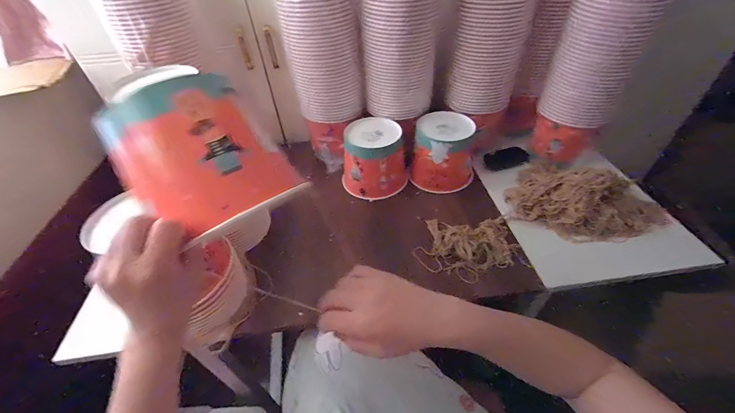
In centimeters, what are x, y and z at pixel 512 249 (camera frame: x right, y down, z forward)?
(29.4, 8.8, 63.9)

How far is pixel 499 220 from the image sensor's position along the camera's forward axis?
0.711 metres

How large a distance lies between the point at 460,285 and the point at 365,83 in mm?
510

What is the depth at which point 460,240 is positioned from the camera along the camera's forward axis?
633 mm

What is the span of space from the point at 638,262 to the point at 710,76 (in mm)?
390

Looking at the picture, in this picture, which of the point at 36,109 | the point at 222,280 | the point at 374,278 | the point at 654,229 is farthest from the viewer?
the point at 36,109

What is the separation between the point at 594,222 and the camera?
26.27 inches

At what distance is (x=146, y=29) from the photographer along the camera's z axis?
601 millimetres

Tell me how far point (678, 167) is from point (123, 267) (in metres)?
1.108

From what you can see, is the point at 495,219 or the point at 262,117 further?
the point at 262,117

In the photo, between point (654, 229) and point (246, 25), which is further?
point (246, 25)

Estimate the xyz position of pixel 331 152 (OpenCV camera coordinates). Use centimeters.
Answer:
(-9.7, -14.7, 86.1)

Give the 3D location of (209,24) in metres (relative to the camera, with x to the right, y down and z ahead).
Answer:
(-0.397, -0.456, 0.791)

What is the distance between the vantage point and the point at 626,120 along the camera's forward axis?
82.9cm

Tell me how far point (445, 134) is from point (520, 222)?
26.0 centimetres

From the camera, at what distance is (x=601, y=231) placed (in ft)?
2.196

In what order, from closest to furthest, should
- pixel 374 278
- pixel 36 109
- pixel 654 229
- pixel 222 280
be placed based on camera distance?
pixel 374 278 → pixel 222 280 → pixel 654 229 → pixel 36 109

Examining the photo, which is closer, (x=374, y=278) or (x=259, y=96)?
(x=374, y=278)

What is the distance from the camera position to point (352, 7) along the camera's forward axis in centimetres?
65.5

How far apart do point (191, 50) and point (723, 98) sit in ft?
3.375

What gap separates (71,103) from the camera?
841mm

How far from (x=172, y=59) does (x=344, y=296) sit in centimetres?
64.5

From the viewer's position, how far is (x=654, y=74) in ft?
2.467
